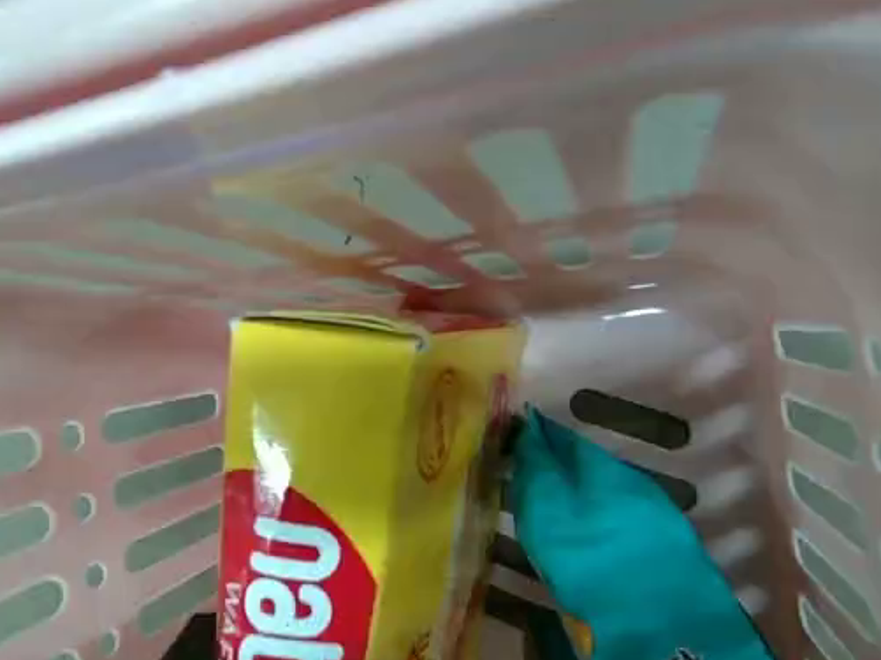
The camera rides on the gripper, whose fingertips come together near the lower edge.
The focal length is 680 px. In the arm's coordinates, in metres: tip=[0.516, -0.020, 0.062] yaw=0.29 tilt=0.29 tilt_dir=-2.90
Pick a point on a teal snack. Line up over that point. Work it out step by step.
Teal snack: at (626, 564)
Going straight down, the gripper lands at: (379, 628)
Offset right in the image: about 0.054 m
Offset up in the image: about 0.015 m
Image right, in the arm's axes = (cos(yaw), sin(yaw)) = (cos(0.29), sin(0.29)) = (0.958, 0.286)
Image up, in the arm's axes = (-sin(yaw), cos(yaw)) = (-0.286, 0.958)
Move = offset right * image right + offset up * image up = 0.054 * (0.958, 0.286) + 0.015 * (-0.286, 0.958) = (0.047, 0.030) m
Target = tip + move = (0.516, -0.020) + (0.047, 0.030) = (0.563, 0.010) m
Distance to move = sqrt(0.047^2 + 0.030^2) = 0.056 m
Lined up before moving (within 0.02 m)? 0.056 >= 0.02, so no
